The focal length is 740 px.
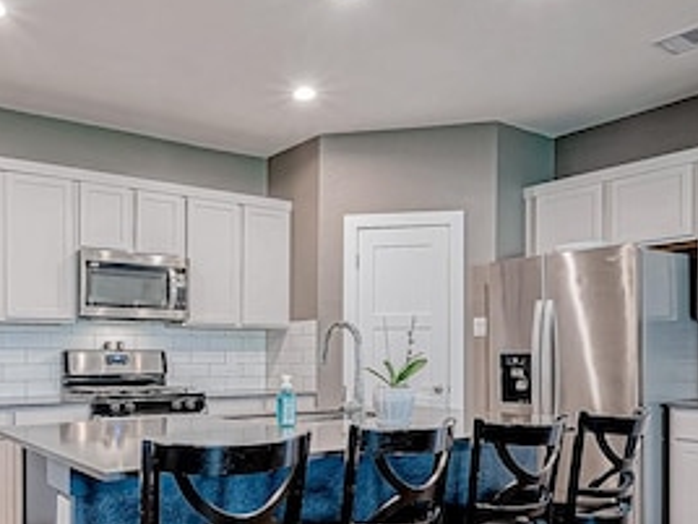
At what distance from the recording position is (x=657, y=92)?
504 centimetres

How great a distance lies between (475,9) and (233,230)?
91.4 inches

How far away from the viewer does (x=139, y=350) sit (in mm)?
4961

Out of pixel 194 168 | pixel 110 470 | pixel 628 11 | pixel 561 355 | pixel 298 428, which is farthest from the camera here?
pixel 194 168

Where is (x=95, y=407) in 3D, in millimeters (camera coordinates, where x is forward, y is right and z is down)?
(4259, -1561, 893)

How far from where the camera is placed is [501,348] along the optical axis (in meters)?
5.00

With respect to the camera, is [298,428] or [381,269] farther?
[381,269]

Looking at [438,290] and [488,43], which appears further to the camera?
[438,290]

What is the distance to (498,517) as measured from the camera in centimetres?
247

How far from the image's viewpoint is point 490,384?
506cm

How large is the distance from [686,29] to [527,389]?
82.7 inches

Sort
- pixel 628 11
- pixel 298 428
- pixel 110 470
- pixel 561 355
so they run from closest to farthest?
pixel 110 470
pixel 298 428
pixel 628 11
pixel 561 355

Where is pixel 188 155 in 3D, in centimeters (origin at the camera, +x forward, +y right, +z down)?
(559, -124, -79)

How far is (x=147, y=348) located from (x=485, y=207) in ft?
8.30

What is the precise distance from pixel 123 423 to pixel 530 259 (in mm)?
2914

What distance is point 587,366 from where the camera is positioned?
178 inches

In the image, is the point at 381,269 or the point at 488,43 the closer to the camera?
the point at 488,43

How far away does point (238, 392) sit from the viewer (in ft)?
17.2

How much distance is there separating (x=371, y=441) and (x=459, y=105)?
3.44 m

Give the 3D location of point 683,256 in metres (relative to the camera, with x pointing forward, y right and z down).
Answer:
(4.71, 1.88, 0.01)

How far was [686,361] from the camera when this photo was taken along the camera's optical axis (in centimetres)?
469

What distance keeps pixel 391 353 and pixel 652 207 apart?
182 centimetres

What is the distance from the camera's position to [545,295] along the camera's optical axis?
4.79m
